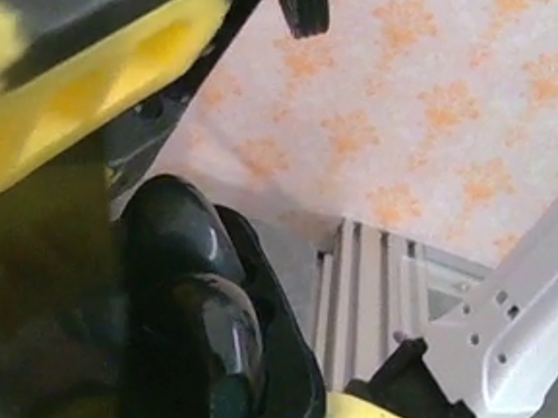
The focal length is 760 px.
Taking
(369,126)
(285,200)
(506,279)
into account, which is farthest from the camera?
(285,200)

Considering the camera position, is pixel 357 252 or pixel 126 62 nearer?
pixel 126 62

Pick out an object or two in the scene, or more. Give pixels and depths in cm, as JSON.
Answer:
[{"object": "glossy black charging case", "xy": [200, 372], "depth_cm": 6.9}]

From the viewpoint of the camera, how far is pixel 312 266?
0.735 meters

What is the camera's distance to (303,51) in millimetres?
706

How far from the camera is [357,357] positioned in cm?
66.4

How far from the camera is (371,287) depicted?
741 millimetres

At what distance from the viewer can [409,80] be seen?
712 mm

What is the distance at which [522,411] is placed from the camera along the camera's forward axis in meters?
0.440

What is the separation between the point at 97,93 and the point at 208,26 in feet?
0.049

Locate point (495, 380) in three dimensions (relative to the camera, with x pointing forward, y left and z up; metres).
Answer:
(0.428, -0.116, -0.092)

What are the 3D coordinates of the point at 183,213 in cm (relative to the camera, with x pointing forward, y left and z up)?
(7.9, 1.0, 0.0)

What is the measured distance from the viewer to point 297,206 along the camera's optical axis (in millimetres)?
808

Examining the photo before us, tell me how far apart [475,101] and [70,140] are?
0.687 metres

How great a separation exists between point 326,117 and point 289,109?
0.036 m

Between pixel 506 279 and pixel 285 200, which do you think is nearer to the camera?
pixel 506 279

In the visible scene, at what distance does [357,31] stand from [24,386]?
0.651 meters

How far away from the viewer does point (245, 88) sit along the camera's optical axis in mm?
734
